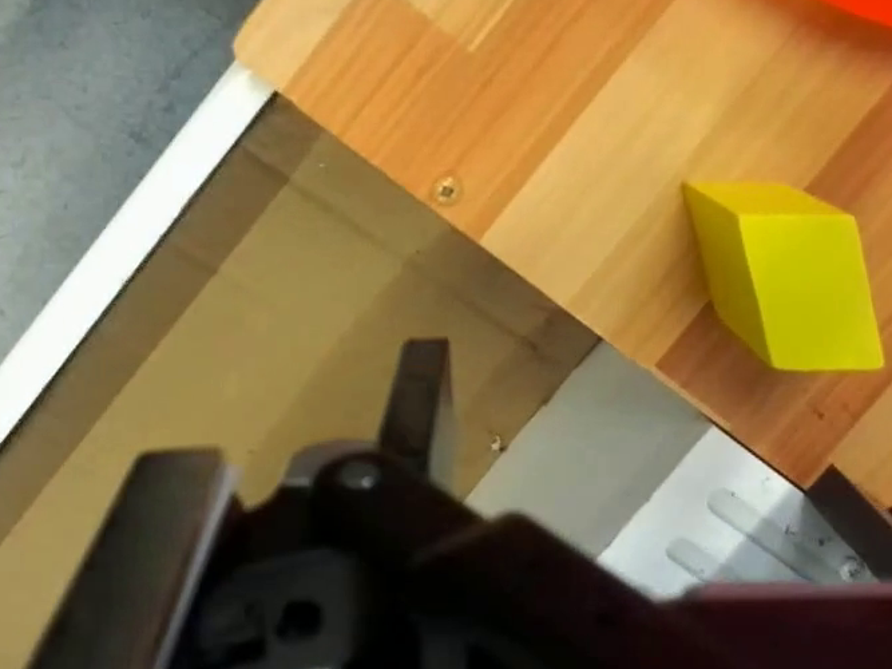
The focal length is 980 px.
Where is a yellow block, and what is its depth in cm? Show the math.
Pixel: (777, 242)
Endpoints: (766, 184), (803, 369)
Size in pixels = √((803 − 766)² + (369 − 184)²) = 189 px
Real size ≈ 4.9 cm
Depth = focal length × real size / size in pixels = 980 × 4.9 / 189 = 25.4 cm
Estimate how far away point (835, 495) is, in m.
0.286
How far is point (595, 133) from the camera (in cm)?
25.9
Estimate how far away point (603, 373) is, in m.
0.359
